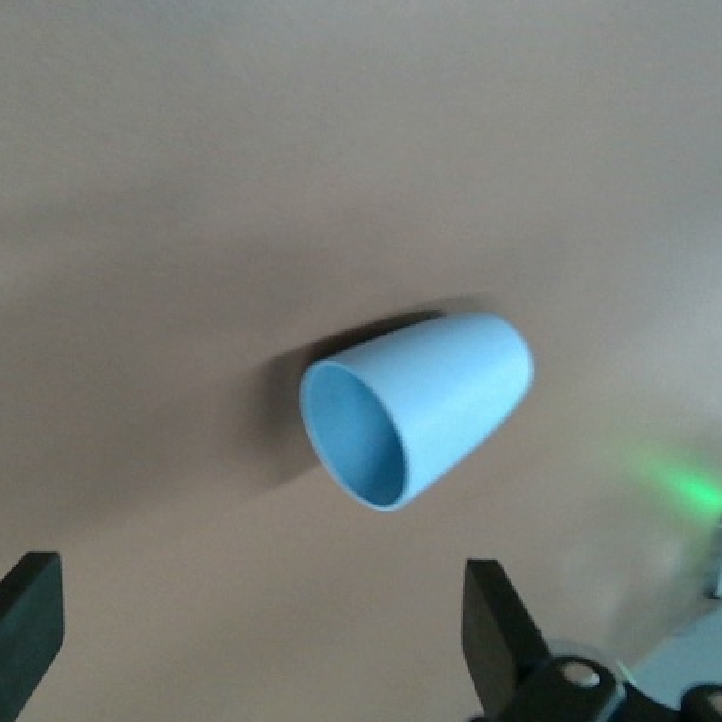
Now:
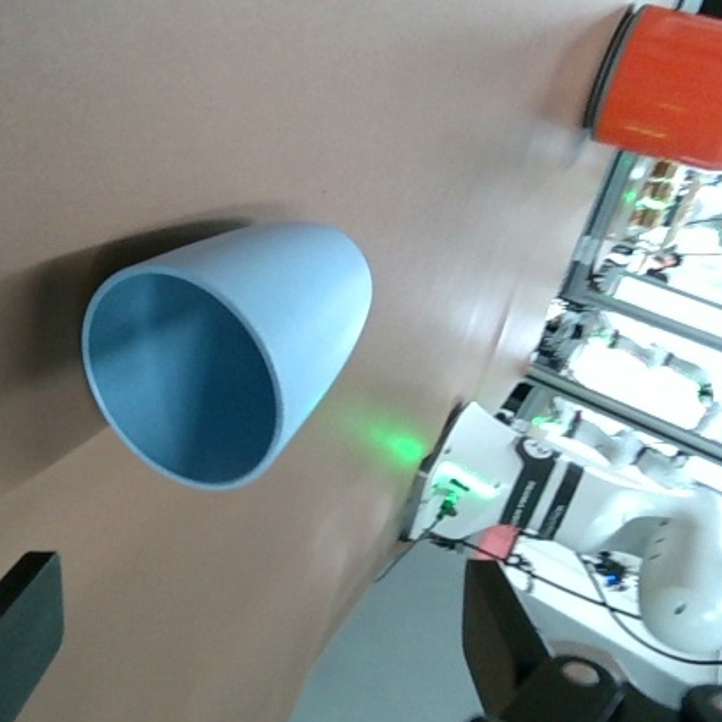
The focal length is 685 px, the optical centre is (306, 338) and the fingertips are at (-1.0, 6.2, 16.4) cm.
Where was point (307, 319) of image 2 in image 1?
[445, 399]
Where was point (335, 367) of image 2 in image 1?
[478, 434]
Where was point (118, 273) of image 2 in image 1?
[316, 365]
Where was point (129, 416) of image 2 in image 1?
[335, 455]
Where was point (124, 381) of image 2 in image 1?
[331, 431]
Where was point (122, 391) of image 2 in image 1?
[330, 438]
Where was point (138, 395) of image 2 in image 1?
[341, 441]
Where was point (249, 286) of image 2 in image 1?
[397, 375]
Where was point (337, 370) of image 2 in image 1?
[481, 436]
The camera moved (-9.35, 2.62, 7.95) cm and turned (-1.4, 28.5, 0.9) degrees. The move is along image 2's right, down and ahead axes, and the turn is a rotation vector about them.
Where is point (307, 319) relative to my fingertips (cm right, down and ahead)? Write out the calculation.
Match in image 1: (445, 399)
Lens distortion: small
Corrected for the turn = (445, 399) rotated by (1.4, -28.5, -0.9) degrees = (97, 384)
Shift in x = 97 - 307 = -210 px
Pixels from centre = 97 - 306 = -209 px
Depth = (focal length * move right - pixels from centre * move ahead) / shift = (685 * (-9.35) - (-209) * 7.95) / (-210) = (-6404.75 - (-1661.55)) / (-210) = -4743.2 / (-210) = 22.6 cm
Right of the camera = (x - centre x) * depth / focal length = (307 - 306) * 22.6 / 685 = 0.0 cm
Down from the camera = (y - centre y) * depth / focal length = (319 - 338) * 22.6 / 685 = -0.6 cm
From the fingertips = (right, down, depth) - fingertips = (0.0, -0.6, 22.6) - (-1.0, 6.2, 16.4) = (1.0, -6.8, 6.2) cm
Between the fingers? no
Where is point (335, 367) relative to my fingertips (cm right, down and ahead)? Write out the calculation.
Match in image 1: (478, 434)
Lens distortion: small
Corrected for the turn = (478, 434) rotated by (1.4, -28.5, -0.9) degrees = (131, 417)
Shift in x = 131 - 335 = -204 px
Pixels from centre = 131 - 306 = -175 px
Depth = (focal length * move right - pixels from centre * move ahead) / shift = (685 * (-9.35) - (-175) * 7.95) / (-204) = (-6404.75 - (-1391.25)) / (-204) = -5013.5 / (-204) = 24.6 cm
Right of the camera = (x - centre x) * depth / focal length = (335 - 306) * 24.6 / 685 = 1.0 cm
Down from the camera = (y - centre y) * depth / focal length = (367 - 338) * 24.6 / 685 = 1.0 cm
From the fingertips = (right, down, depth) - fingertips = (1.0, 1.0, 24.6) - (-1.0, 6.2, 16.4) = (2.0, -5.2, 8.2) cm
Between the fingers? no
